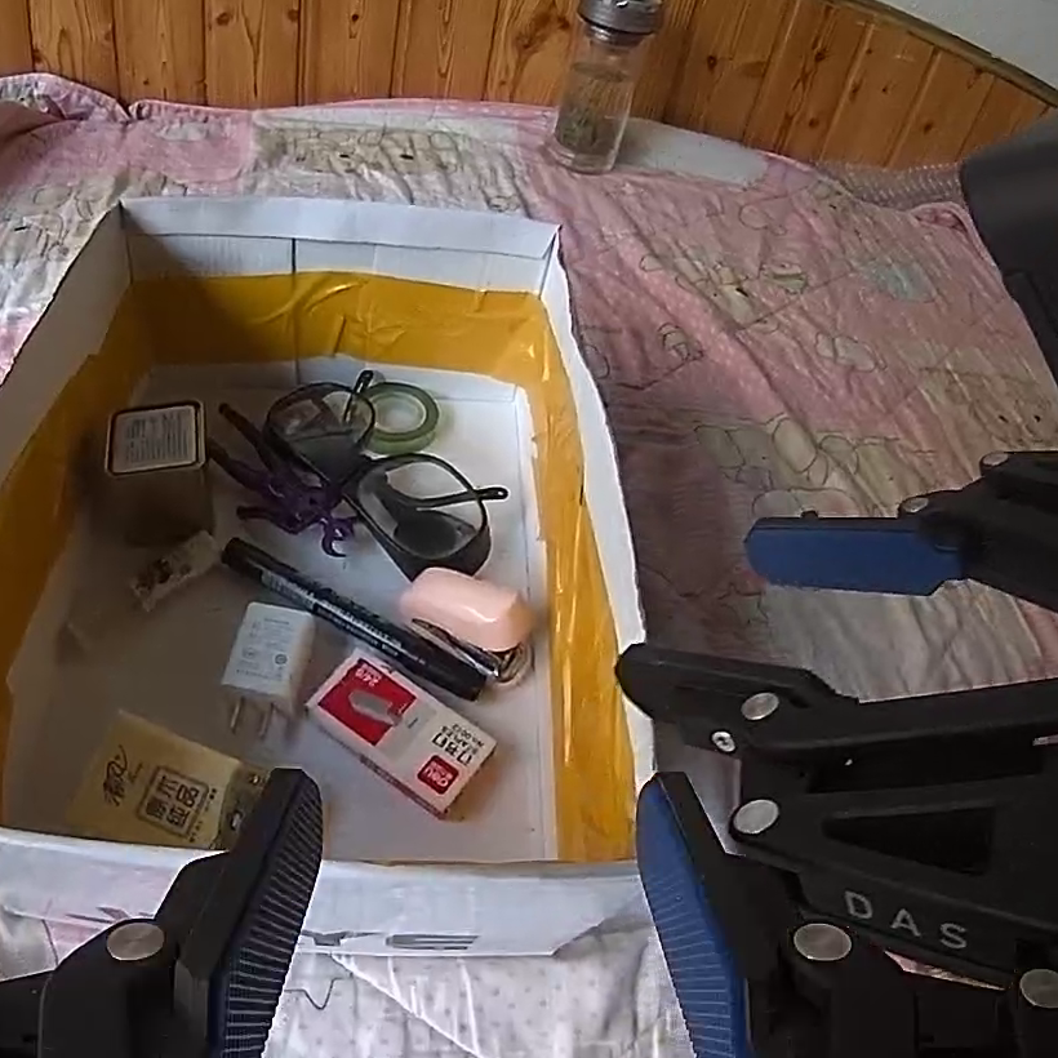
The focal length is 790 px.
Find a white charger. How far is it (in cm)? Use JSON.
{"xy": [263, 663], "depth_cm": 31.8}
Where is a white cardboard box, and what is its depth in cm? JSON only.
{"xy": [347, 230], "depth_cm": 35.8}
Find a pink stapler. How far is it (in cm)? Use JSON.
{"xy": [470, 612], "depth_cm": 32.6}
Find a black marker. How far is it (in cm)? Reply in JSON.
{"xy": [359, 619], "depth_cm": 34.8}
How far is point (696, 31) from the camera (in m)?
0.619
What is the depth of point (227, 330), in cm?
40.6
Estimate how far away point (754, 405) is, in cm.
49.4
